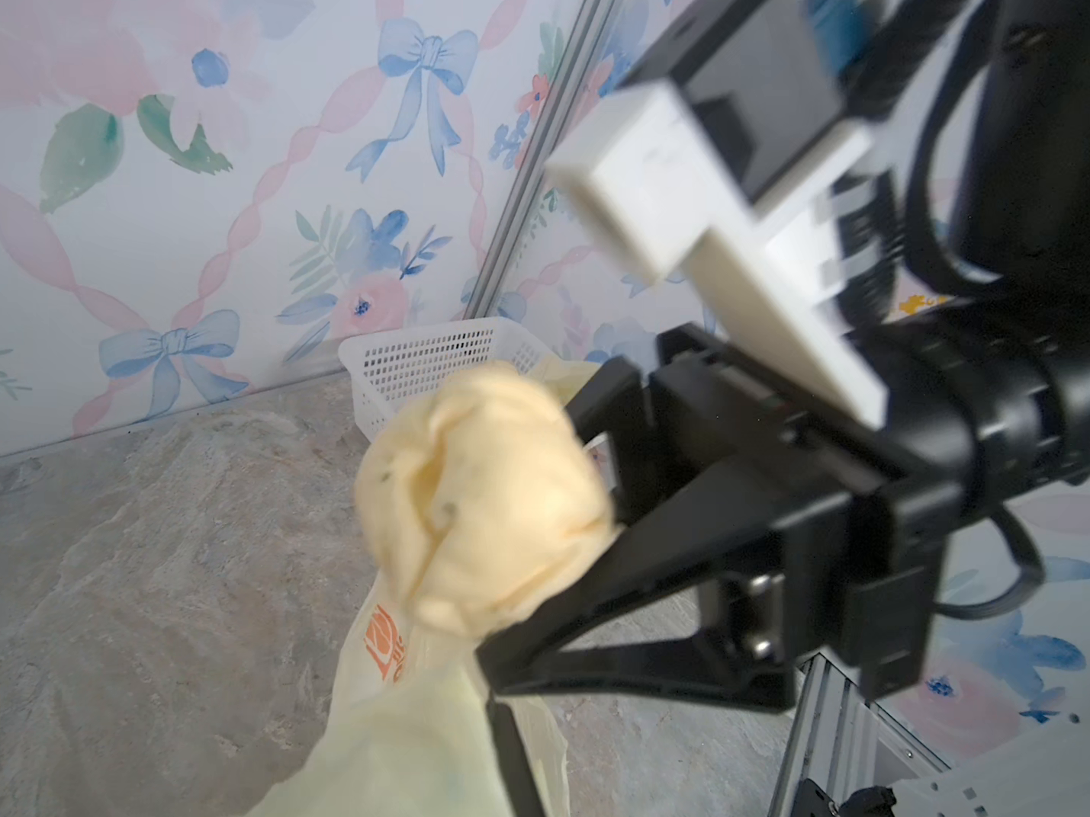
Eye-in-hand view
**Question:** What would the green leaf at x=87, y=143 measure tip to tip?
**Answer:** 7.8 centimetres

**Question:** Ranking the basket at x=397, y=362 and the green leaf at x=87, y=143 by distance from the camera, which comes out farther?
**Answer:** The basket

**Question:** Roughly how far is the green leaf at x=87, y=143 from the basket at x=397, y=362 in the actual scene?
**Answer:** 36.9 centimetres

